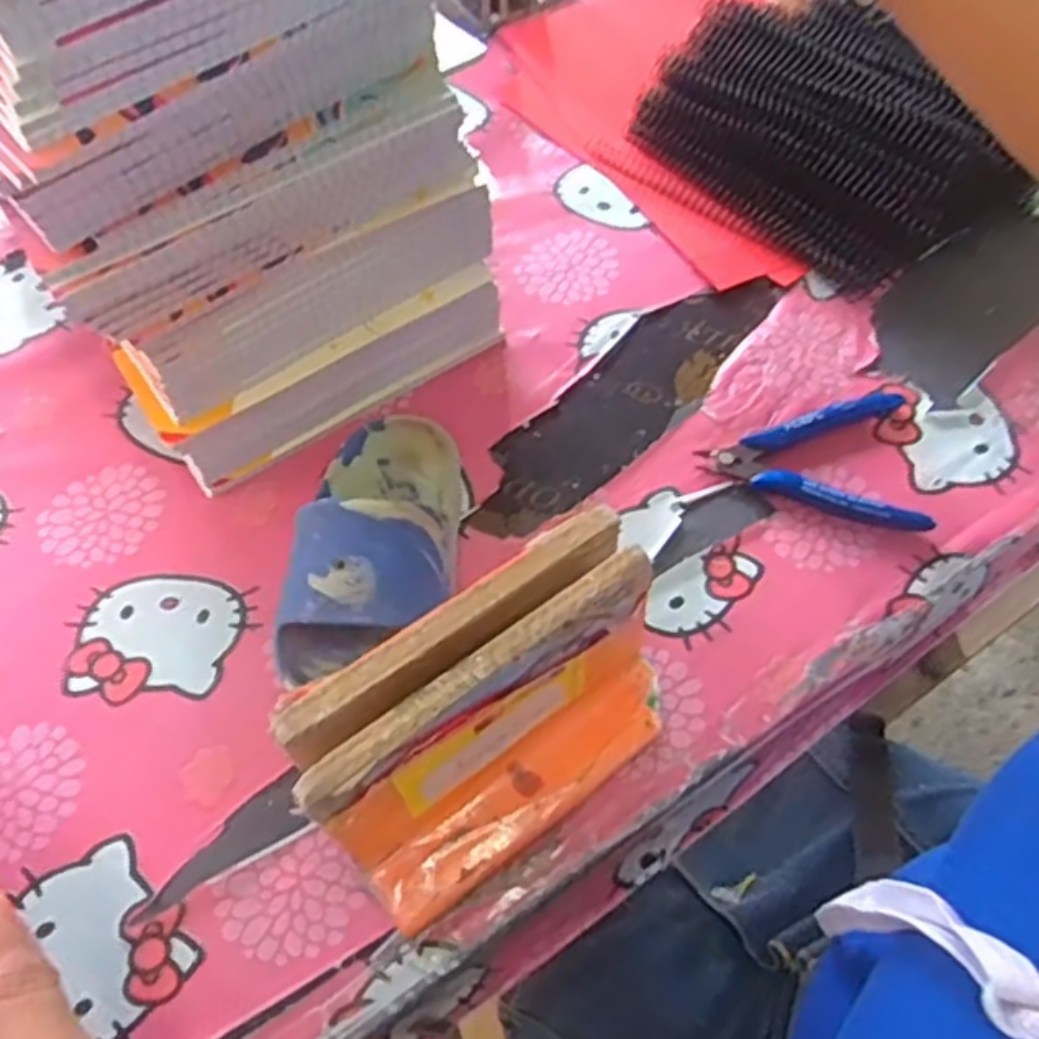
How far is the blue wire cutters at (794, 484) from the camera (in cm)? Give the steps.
Opposite edges: (699, 452), (935, 526)
Physical size ≈ 13.7 cm
Size in pixels = √((935 − 699)² + (526 − 452)²) = 247 px
Focal length ≈ 920 px
Distance = focal length × physical size / size in pixels = 920 × 13.7 / 247 = 51.0 cm
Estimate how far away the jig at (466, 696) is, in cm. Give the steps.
Opposite edges: (318, 826), (650, 560)
Physical size ≈ 17.8 cm
Size in pixels = √((650 − 318)² + (826 − 560)²) = 425 px
Distance = focal length × physical size / size in pixels = 920 × 17.8 / 425 = 38.5 cm
